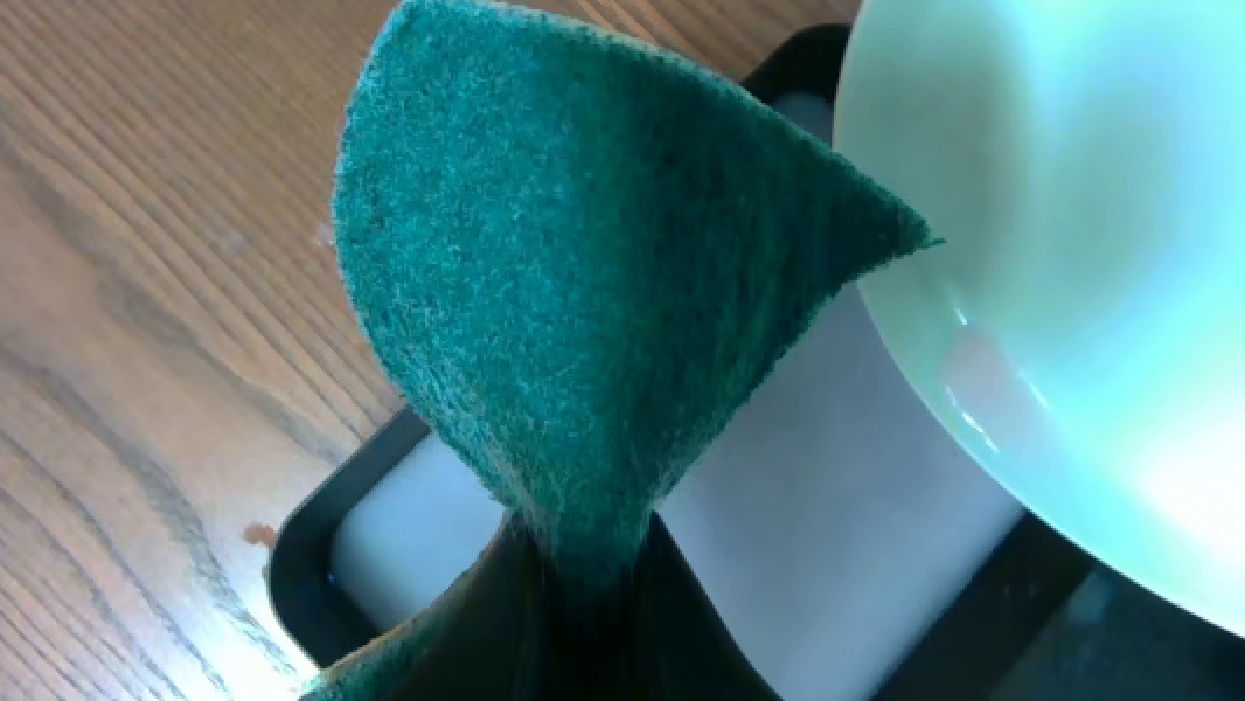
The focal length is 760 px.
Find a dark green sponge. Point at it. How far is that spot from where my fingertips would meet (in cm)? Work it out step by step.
Where the fingertips would meet: at (577, 549), depth ≈ 9.5 cm
Dark green sponge: at (603, 230), depth ≈ 7.8 cm
Forward = object depth − fingertip depth = 7.8 − 9.5 = -1.7 cm
Right of the fingertips ≈ 0.3 cm
Down from the fingertips ≈ -3.9 cm
Total distance = √(forward² + right² + down²) = √((-1.7)² + 0.3² + (-3.9)²) = 4.3 cm
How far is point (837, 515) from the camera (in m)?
0.267
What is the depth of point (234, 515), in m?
0.257
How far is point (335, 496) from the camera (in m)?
0.253
